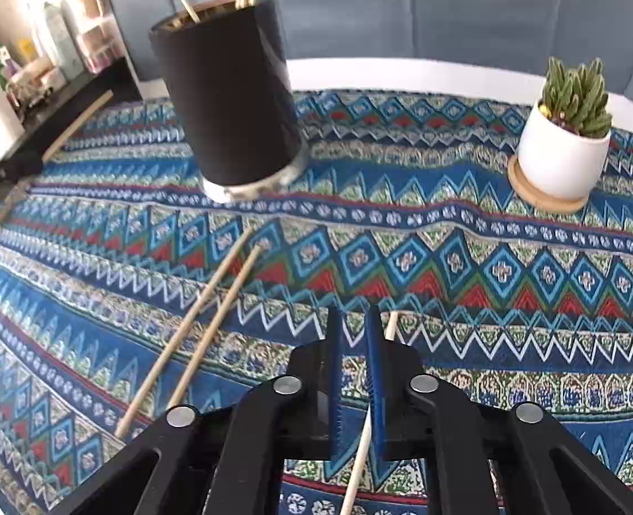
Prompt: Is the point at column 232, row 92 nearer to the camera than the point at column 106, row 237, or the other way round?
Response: the point at column 232, row 92

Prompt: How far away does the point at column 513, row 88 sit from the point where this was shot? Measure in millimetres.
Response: 385mm

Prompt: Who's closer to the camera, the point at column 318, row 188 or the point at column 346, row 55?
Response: the point at column 318, row 188

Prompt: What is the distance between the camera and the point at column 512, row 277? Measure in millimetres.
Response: 213mm

